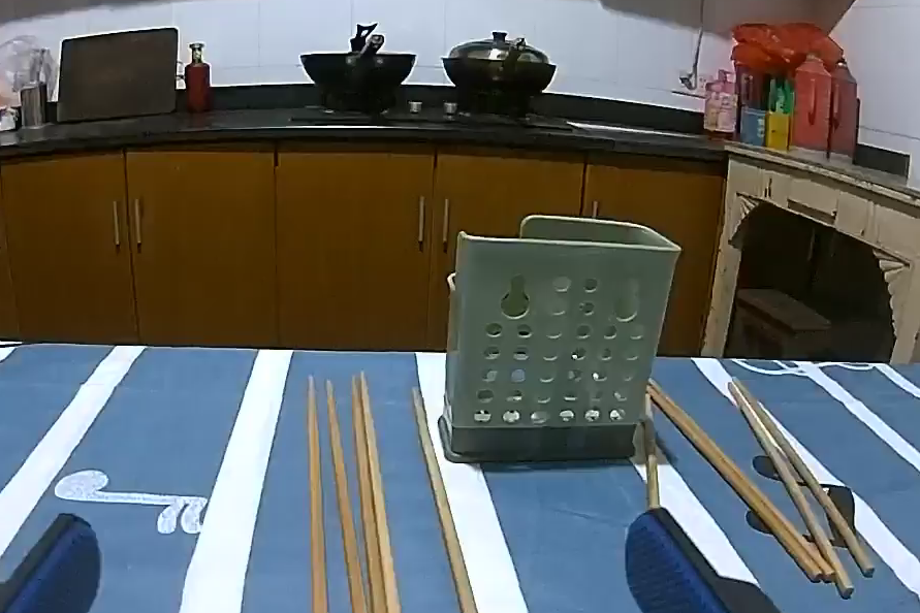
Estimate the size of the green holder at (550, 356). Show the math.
Actual size ≈ 15.9 cm
Edges: (555, 461), (567, 218)
Size in the image = sqrt((567 - 555)^2 + (461 - 218)^2) = 243 px
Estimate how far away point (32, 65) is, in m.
1.806
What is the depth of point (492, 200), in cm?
152.0
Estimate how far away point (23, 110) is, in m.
1.845
